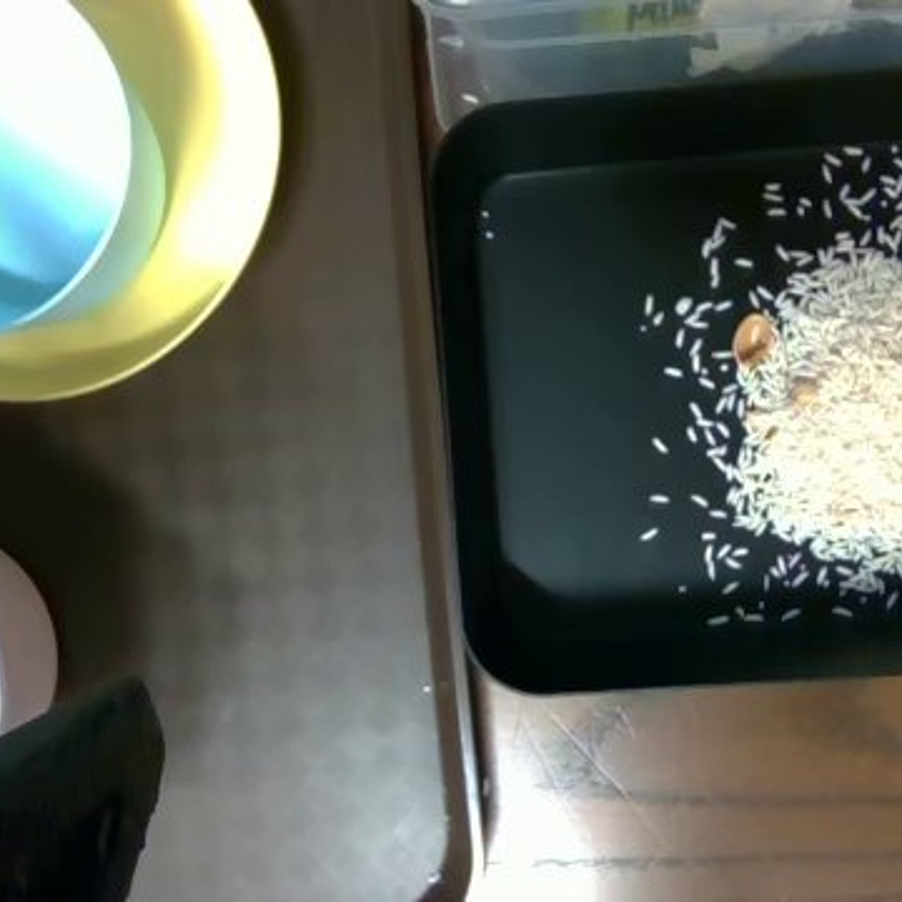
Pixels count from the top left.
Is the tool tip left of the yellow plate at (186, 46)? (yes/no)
no
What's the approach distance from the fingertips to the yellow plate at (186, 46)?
243 millimetres
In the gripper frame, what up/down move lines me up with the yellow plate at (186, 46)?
82 millimetres up
